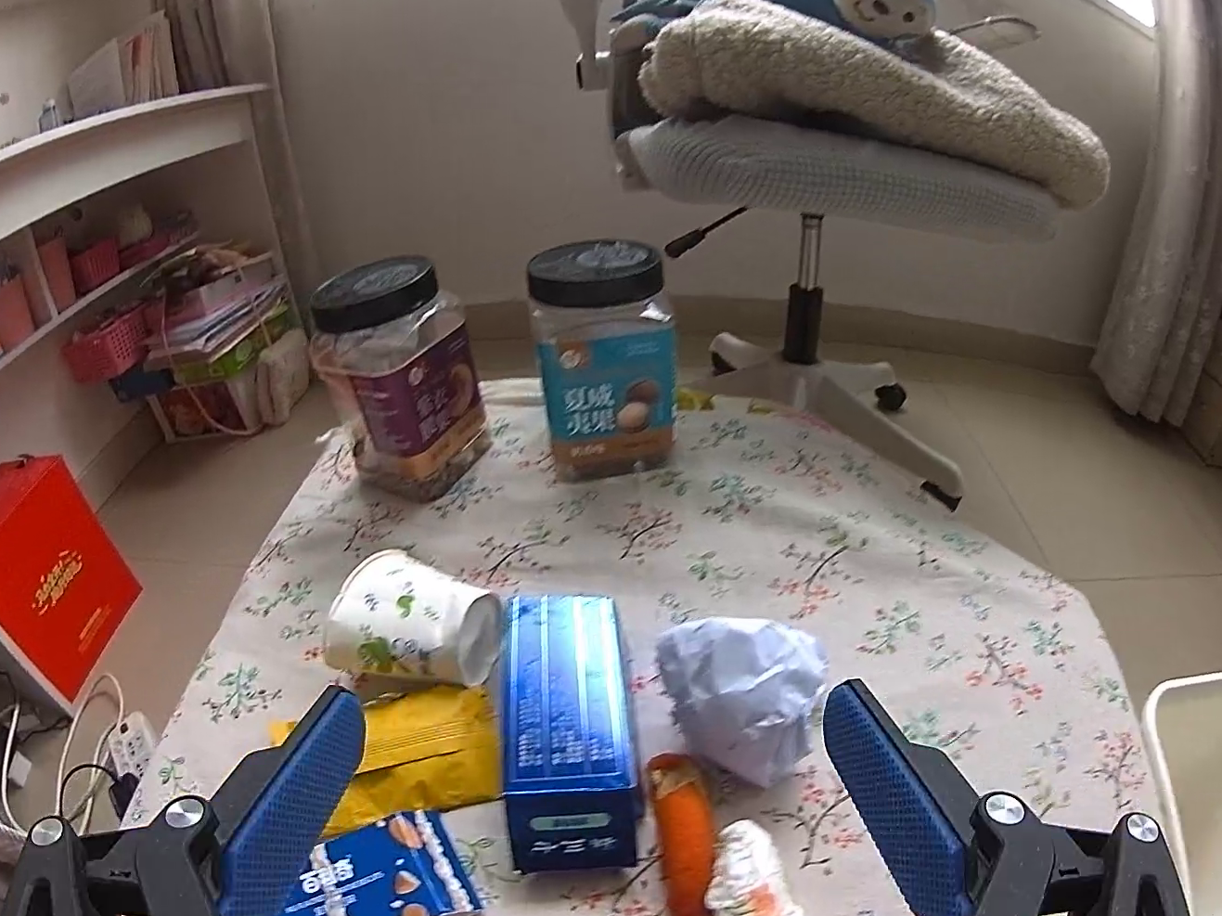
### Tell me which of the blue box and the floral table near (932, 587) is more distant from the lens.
The floral table lies farther out.

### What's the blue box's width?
2 inches or so.

